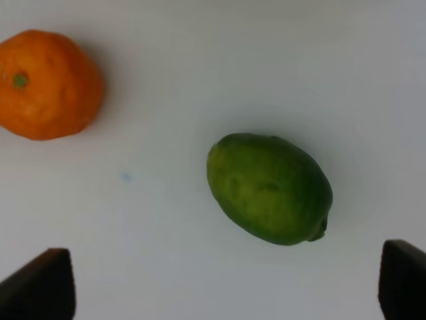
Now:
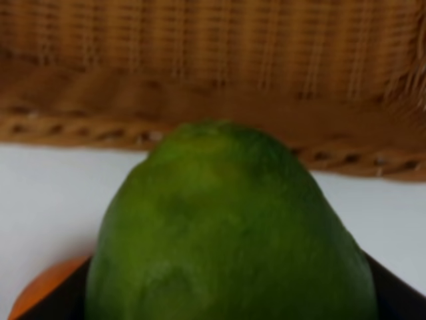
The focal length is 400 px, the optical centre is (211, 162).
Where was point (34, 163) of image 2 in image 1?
out of view
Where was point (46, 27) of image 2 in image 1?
out of view
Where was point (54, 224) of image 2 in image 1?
[40, 17]
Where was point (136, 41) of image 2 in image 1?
out of view
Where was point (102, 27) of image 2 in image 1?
out of view
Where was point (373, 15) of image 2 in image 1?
out of view
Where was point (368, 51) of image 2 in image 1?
out of view
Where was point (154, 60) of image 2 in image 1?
out of view
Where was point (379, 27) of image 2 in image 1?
out of view
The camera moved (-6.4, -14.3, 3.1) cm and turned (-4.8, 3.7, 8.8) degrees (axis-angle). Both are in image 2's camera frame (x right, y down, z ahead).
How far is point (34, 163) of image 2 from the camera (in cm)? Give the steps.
In image 1: out of view, so can't triangulate
Depth: about 23.8 cm
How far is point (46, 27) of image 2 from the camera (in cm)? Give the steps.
In image 1: out of view, so can't triangulate
Depth: about 22.1 cm
